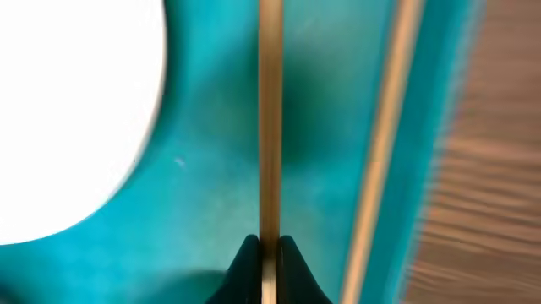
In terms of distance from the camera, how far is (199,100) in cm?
12.1

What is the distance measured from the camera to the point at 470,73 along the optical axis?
4.46 inches

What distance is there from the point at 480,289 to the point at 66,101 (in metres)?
0.221

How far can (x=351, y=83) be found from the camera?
11.5 cm

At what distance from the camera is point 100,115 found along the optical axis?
4.76 inches

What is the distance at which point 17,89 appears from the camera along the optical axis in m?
0.122

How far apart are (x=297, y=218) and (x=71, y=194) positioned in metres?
0.110

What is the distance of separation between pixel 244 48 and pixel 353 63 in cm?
4.6

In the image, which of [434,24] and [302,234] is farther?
[302,234]

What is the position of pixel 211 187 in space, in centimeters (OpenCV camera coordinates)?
(-2.7, 1.7, 13.1)

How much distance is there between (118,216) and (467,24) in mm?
180

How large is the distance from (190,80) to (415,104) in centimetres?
9.7

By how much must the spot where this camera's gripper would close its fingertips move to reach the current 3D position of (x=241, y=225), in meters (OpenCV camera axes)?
(-0.013, 0.002, 0.041)

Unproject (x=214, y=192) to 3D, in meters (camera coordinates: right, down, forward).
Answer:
(-0.026, 0.020, 0.132)

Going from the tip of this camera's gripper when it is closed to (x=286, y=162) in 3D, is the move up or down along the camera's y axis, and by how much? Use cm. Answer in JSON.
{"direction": "up", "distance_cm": 2.9}

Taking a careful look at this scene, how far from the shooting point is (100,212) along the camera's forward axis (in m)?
0.139

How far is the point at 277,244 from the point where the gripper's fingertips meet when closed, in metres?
0.009

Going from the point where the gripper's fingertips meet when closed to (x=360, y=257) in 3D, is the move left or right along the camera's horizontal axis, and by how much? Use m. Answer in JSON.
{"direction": "right", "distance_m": 0.046}

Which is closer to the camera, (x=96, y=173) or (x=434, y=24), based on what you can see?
(x=434, y=24)

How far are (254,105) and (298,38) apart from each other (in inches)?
1.30

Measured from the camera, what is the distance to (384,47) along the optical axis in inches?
4.35

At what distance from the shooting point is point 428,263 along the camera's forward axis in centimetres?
13.7

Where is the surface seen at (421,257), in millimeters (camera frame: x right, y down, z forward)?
(77, 53, 136)

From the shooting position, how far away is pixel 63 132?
0.125m
